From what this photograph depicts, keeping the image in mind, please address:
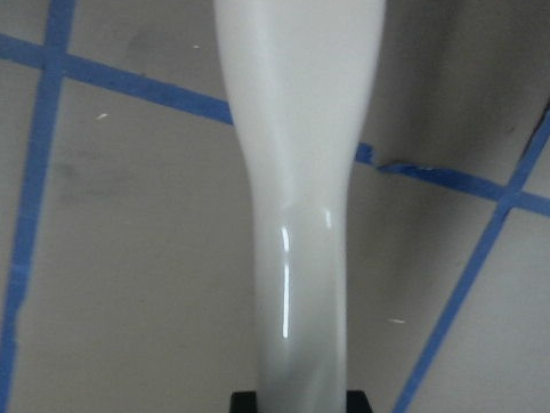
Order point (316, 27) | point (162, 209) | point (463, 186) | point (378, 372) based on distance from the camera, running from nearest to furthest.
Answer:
point (316, 27)
point (162, 209)
point (463, 186)
point (378, 372)

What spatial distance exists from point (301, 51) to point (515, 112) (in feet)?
0.65

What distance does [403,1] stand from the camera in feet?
0.80

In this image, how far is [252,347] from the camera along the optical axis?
0.986ft

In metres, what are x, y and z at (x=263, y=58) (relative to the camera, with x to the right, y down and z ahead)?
(-0.003, -0.031, 0.114)

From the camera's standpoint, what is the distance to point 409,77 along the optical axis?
0.839 ft

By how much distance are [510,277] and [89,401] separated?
255mm

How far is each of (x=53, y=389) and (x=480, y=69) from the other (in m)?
0.28

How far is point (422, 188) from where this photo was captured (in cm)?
28.0

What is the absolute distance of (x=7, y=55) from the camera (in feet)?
0.73

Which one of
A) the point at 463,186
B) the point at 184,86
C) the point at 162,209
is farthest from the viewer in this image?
the point at 463,186

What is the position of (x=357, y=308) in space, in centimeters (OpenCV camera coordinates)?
(4.8, 5.9, 30.3)

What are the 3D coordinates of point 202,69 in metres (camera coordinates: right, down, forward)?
(-0.032, -0.062, 0.238)

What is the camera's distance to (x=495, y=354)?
1.095ft

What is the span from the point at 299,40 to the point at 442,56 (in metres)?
0.16

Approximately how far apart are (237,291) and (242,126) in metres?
0.18

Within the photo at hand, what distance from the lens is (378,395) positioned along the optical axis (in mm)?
330

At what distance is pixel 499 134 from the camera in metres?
0.28

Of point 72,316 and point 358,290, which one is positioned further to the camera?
point 358,290

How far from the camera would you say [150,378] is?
0.30 metres

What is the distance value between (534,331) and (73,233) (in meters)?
0.28

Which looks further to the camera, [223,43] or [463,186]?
[463,186]

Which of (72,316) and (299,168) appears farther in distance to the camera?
(72,316)
